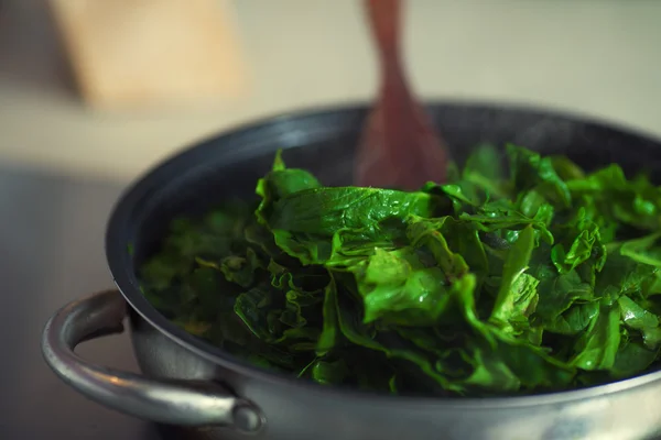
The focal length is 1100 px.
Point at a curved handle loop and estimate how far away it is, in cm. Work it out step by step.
Location: (134, 385)
Edges: (46, 326), (256, 431)
Span in pixels = √((256 - 46)² + (431 - 326)²) = 235 px
True span ≈ 8.8 cm
Distance = focal length × true span / span in pixels = 1100 × 8.8 / 235 = 41.2 cm
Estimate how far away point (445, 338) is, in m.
0.412
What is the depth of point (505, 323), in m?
0.408
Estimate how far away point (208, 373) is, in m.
0.414
